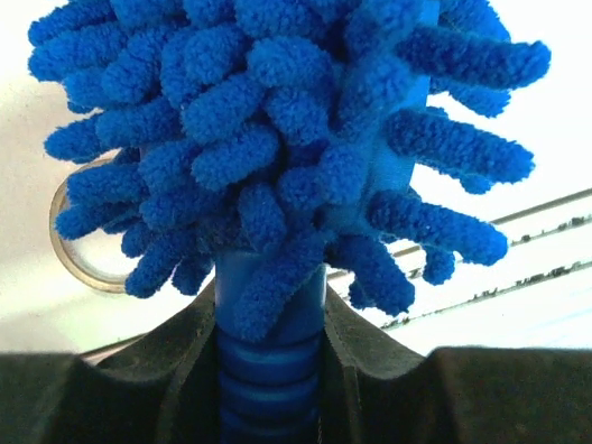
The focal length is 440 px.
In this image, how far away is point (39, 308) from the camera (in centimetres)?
30.4

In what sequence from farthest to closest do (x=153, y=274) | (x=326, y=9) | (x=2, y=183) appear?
1. (x=2, y=183)
2. (x=153, y=274)
3. (x=326, y=9)

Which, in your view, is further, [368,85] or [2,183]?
[2,183]

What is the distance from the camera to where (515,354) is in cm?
3.6

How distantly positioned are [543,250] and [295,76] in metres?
0.291

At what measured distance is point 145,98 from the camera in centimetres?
8.0

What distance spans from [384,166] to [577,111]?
0.923ft

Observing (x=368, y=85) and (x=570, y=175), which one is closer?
(x=368, y=85)

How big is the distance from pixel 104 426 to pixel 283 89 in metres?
0.055

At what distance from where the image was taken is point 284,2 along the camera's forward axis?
2.76 inches

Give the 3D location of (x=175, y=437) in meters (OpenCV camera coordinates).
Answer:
(-0.017, 0.030, 0.060)

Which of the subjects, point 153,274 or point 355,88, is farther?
point 153,274

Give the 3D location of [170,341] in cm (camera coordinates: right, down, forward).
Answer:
(-2.5, 2.4, 8.7)

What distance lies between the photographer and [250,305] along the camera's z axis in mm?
85

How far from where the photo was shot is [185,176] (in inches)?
3.10

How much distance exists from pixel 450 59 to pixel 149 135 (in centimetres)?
5.2

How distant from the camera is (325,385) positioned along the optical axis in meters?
0.092

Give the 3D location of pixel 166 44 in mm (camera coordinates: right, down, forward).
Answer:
(-23, -31, 77)

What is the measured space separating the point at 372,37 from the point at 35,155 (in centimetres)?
29.6

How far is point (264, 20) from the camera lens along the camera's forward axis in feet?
0.232

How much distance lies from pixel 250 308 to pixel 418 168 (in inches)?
9.37

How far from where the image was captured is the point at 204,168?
0.074 metres

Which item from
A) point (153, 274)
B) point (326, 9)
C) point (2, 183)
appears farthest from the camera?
point (2, 183)
